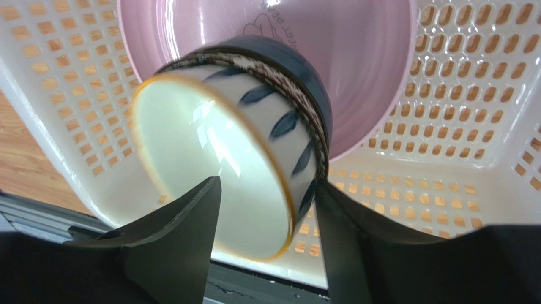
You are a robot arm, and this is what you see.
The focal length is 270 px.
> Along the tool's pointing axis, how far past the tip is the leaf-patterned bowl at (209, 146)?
About 0.6 centimeters
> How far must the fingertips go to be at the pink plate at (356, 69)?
About 10.7 centimeters
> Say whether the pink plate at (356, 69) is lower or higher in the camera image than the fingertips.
Higher
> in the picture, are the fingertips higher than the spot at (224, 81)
No
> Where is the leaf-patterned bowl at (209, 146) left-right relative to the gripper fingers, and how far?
Left 2.8 centimeters
